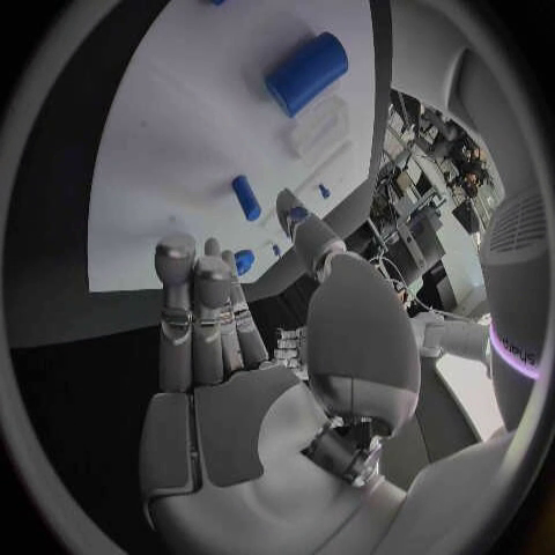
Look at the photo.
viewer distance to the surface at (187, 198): 0.131 m.
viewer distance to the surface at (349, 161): 0.219 m.
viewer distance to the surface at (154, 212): 0.116 m.
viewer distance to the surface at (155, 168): 0.090 m.
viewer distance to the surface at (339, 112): 0.136 m.
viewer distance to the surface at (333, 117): 0.139 m.
